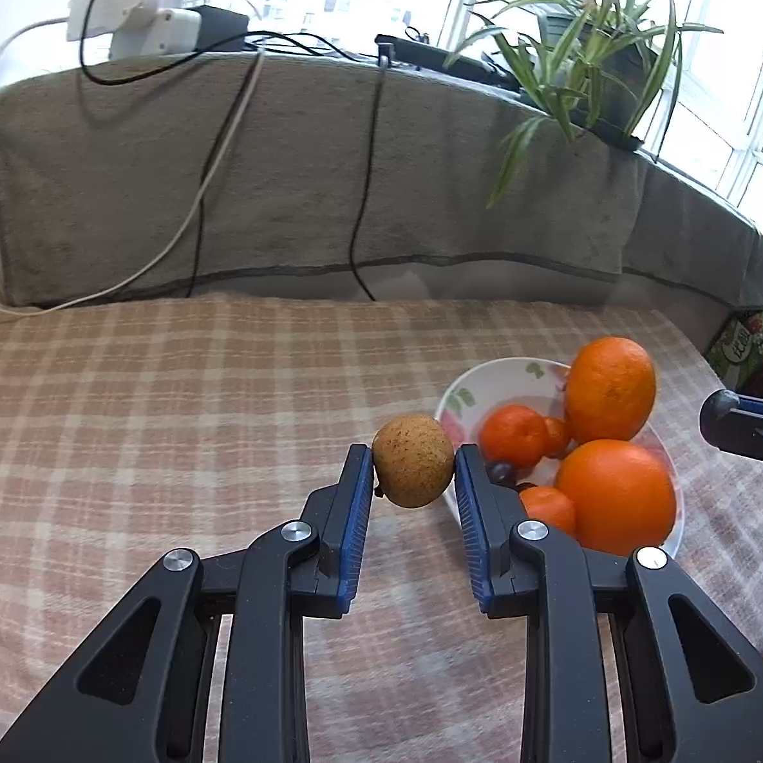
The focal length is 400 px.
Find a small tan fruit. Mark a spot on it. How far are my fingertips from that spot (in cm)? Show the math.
Where the fingertips would meet: at (413, 457), depth: about 13.1 cm
Small tan fruit: at (413, 450), depth: about 11.6 cm
Ahead = object depth - fingertip depth = 11.6 - 13.1 = -1.5 cm
Right of the fingertips: about 0.0 cm
Down from the fingertips: about -0.6 cm
Total distance = sqrt(ahead^2 + right^2 + down^2) = sqrt((-1.5)^2 + 0.0^2 + (-0.6)^2) = 1.6 cm
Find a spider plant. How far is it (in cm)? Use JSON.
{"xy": [566, 75], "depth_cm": 19.0}
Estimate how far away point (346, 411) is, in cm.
24.9
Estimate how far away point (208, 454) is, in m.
0.199
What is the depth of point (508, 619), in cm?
16.5
